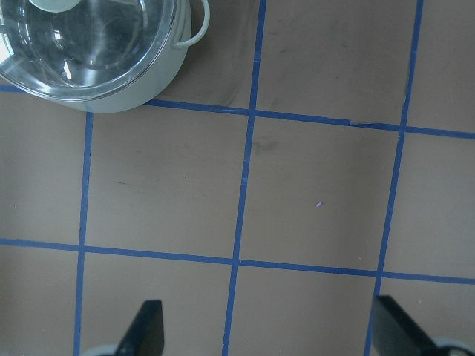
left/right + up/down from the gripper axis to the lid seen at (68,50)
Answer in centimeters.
24.2 left, 20.2 up
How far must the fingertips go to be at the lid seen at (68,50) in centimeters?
44.9
